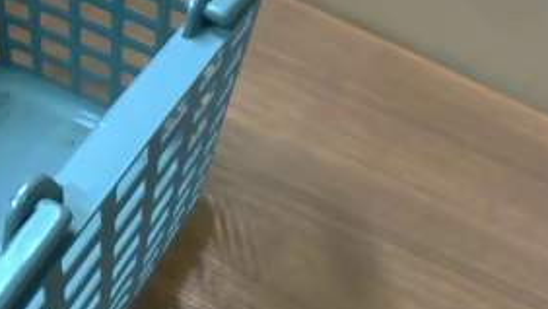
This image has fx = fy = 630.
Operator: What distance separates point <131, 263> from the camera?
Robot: ~0.327 metres
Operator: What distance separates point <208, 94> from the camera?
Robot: ~0.328 metres
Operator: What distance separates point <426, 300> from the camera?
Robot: ~0.484 metres
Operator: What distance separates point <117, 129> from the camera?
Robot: ~0.185 metres
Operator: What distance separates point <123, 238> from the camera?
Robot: ~0.284 metres
